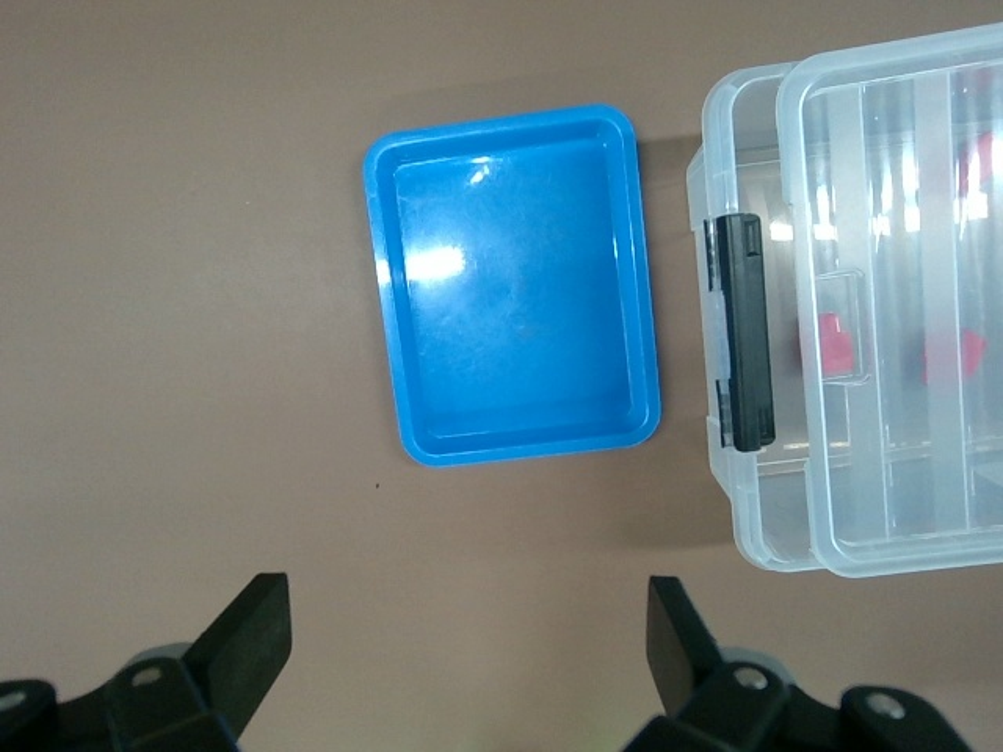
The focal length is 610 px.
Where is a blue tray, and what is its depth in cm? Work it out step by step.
Pixel: (506, 220)
Edge pixels: (494, 122), (540, 455)
Size in pixels = √((540 − 494)² + (455 − 122)²) = 336 px
Actual size ≈ 32.9 cm
Depth = focal length × actual size ÷ size in pixels = 610 × 32.9 ÷ 336 = 59.7 cm
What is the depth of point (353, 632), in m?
0.68
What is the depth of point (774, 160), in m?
0.59
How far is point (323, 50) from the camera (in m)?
0.60
